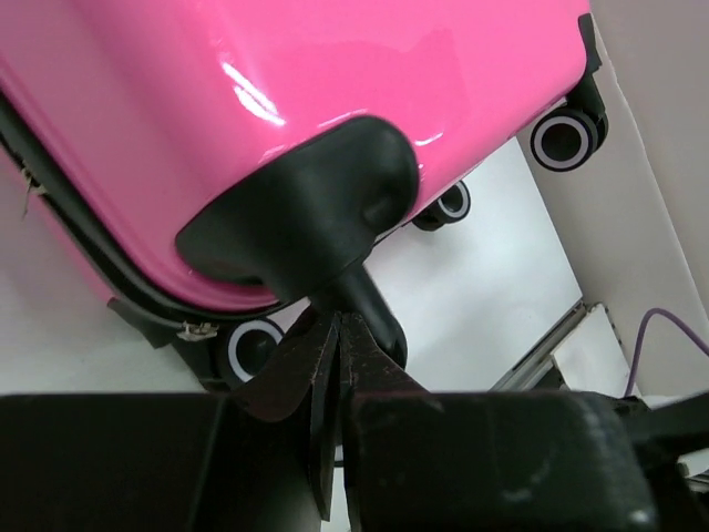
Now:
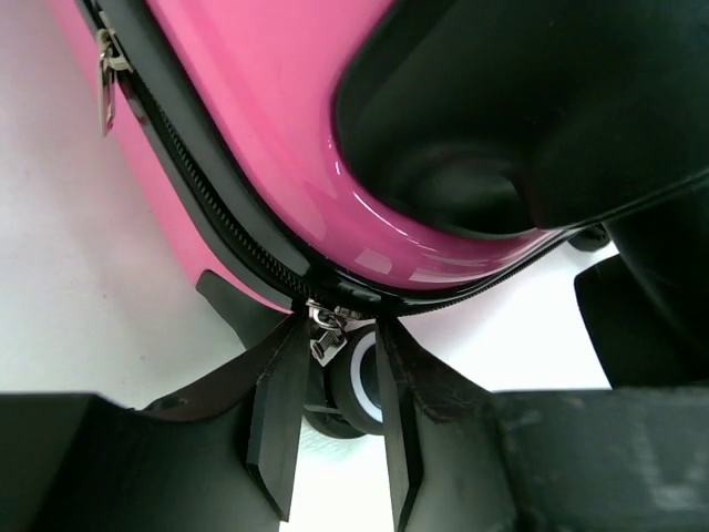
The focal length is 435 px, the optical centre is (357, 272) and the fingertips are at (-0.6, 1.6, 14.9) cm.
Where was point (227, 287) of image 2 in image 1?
[129, 308]
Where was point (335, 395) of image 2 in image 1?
[220, 371]
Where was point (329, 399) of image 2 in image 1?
[216, 373]
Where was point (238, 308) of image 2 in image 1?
[138, 317]
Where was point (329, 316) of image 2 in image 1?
[198, 328]
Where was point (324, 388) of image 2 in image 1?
[210, 367]
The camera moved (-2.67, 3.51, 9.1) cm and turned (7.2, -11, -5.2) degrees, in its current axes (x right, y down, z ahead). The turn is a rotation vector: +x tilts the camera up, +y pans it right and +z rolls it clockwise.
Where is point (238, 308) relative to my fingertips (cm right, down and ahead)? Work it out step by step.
In image 1: (138, 317)
Lens distortion: small
With the camera's turn undone = (138, 317) rotated by (-7.2, 11, 5.2) degrees = (226, 352)
Parallax in y = 352 - 308 = 44 px
Pixels from centre = 352 - 272 = 80 px
Depth = (focal length × move down - pixels from centre × move ahead) / parallax = (435 × 3.51 - 80 × 9.1) / 44 = (1526.85 - 728) / 44 = 798.85 / 44 = 18.2 cm
Right of the camera = (x - centre x) × depth / focal length = (238 - 357) × 18.2 / 435 = -5.0 cm
Down from the camera = (y - centre y) × depth / focal length = (308 - 272) × 18.2 / 435 = 1.5 cm
Offset = (right, down, depth) - fingertips = (-5.0, 1.5, 18.2) - (-0.6, 1.6, 14.9) = (-4.4, -0.1, 3.3) cm
Between the fingers? no
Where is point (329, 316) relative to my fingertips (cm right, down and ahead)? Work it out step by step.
In image 1: (198, 328)
Lens distortion: small
With the camera's turn undone = (198, 328) rotated by (-7.2, 11, 5.2) degrees = (278, 370)
Parallax in y = 370 - 316 = 54 px
Pixels from centre = 370 - 272 = 98 px
Depth = (focal length × move down - pixels from centre × move ahead) / parallax = (435 × 3.51 - 98 × 9.1) / 54 = (1526.85 - 891.8) / 54 = 635.05 / 54 = 11.8 cm
Right of the camera = (x - centre x) × depth / focal length = (329 - 357) × 11.8 / 435 = -0.8 cm
Down from the camera = (y - centre y) × depth / focal length = (316 - 272) × 11.8 / 435 = 1.2 cm
Offset = (right, down, depth) - fingertips = (-0.8, 1.2, 11.8) - (-0.6, 1.6, 14.9) = (-0.2, -0.4, -3.1) cm
Between the fingers? no
